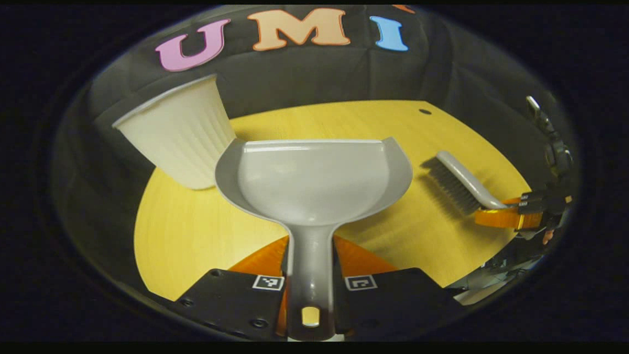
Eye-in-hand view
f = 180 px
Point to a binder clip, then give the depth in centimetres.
Not visible
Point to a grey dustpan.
x=314, y=181
